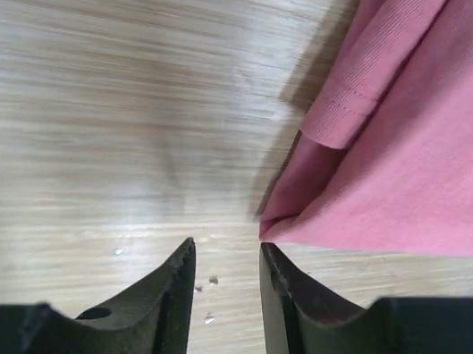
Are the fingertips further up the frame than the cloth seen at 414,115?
No.
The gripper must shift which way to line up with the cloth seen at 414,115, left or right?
Right.
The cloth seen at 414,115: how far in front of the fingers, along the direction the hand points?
0.6 inches.
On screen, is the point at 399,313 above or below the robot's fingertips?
Below.
